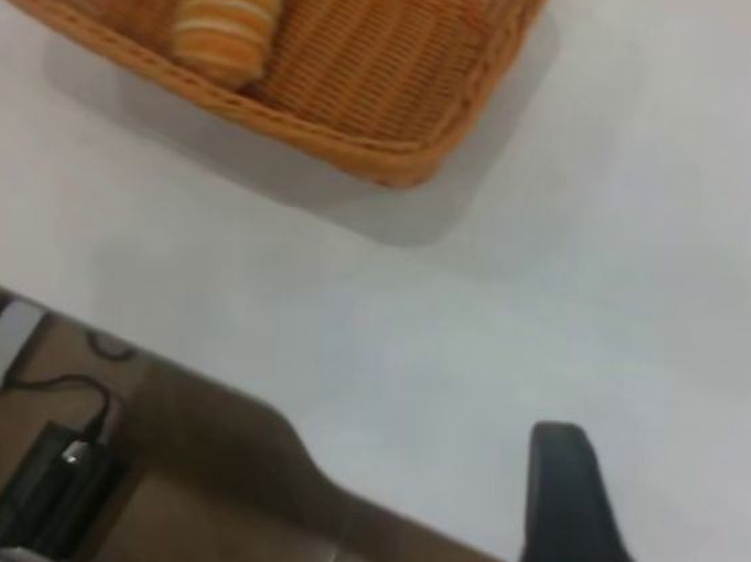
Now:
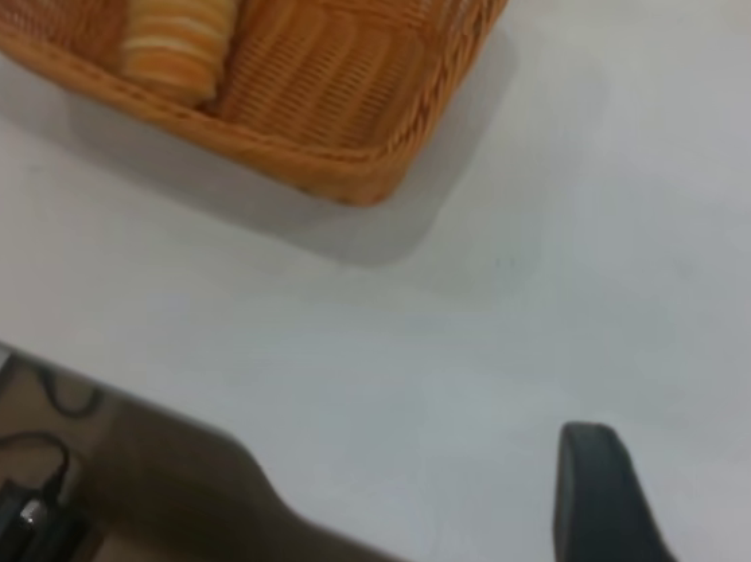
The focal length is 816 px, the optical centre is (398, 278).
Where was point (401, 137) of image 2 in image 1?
[443, 130]
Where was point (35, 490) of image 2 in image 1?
[77, 432]
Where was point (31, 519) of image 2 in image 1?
[73, 459]
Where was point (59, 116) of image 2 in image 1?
[112, 89]
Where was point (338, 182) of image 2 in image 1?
[381, 171]
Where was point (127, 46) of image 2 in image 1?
[178, 27]
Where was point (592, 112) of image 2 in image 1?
[632, 98]
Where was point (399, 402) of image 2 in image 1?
[431, 381]
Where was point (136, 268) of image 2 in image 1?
[185, 242]
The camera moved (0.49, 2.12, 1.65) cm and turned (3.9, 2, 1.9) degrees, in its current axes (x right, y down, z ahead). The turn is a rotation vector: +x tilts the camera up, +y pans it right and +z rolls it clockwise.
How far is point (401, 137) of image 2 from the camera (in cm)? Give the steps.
Same point in image 1: (443, 130)
Lens distortion: small
Corrected for the turn = (443, 130) rotated by (-3.9, -2, -1.9) degrees = (410, 186)
Parallax in y = 186 - 137 = 49 px
Pixels from centre = 186 - 278 = -92 px
Depth = (focal length × move down - pixels from centre × move ahead) / parallax = (816 × 2.12 - (-92) × 1.65) / 49 = (1729.92 - (-151.8)) / 49 = 1881.72 / 49 = 38.4 cm
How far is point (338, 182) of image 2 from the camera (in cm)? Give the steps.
Same point in image 1: (381, 171)
Lens distortion: small
Corrected for the turn = (381, 171) rotated by (-3.9, -2, -1.9) degrees = (350, 228)
Parallax in y = 228 - 182 = 46 px
Pixels from centre = 228 - 278 = -50 px
Depth = (focal length × move down - pixels from centre × move ahead) / parallax = (816 × 2.12 - (-50) × 1.65) / 46 = (1729.92 - (-82.5)) / 46 = 1812.42 / 46 = 39.4 cm
